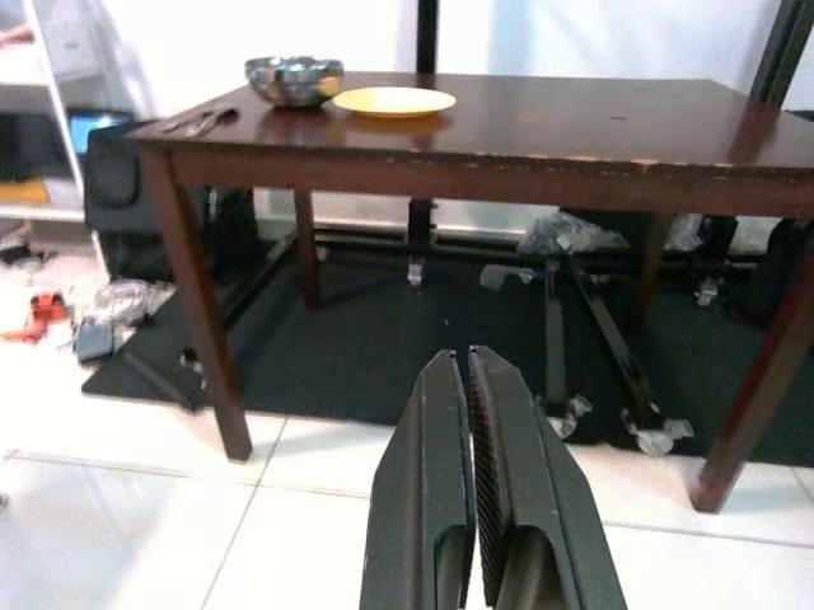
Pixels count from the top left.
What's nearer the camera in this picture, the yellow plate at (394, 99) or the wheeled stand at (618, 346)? Of the yellow plate at (394, 99) and the wheeled stand at (618, 346), the camera is closer to the yellow plate.
